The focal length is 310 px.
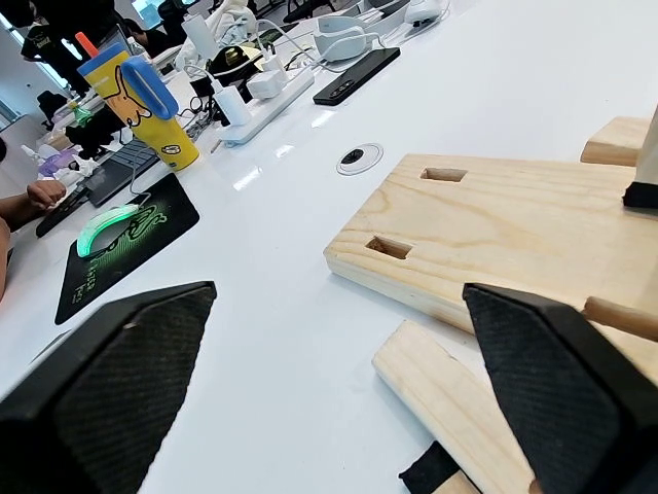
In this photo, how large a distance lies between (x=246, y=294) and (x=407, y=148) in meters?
0.234

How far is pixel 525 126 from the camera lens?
289mm

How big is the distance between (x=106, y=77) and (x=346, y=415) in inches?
25.42

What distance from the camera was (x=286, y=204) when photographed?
0.378m

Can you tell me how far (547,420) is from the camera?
0.201ft

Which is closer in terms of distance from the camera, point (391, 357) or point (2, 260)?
point (391, 357)

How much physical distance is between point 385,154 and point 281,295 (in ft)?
0.667

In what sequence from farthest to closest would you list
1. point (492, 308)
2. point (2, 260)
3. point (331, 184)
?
point (2, 260), point (331, 184), point (492, 308)

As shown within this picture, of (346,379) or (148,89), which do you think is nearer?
(346,379)

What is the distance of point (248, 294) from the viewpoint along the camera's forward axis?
11.78 inches

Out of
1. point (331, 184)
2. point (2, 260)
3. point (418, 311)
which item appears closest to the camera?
point (418, 311)

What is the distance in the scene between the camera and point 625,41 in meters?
0.308

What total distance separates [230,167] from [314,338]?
0.413m

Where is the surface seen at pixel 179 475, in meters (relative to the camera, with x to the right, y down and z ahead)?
(-0.105, 0.138, 0.209)

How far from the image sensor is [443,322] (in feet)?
0.662

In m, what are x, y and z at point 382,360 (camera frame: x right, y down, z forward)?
(0.027, 0.053, 0.181)

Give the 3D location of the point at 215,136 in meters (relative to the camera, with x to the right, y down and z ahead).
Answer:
(-0.267, -0.297, 0.691)

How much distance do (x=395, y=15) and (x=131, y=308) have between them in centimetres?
74.9

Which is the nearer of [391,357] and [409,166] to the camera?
[391,357]

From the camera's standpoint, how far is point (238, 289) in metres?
0.310

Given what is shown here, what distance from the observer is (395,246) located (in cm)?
22.9

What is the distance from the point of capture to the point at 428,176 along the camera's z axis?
0.269 meters

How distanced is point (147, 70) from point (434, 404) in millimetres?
638
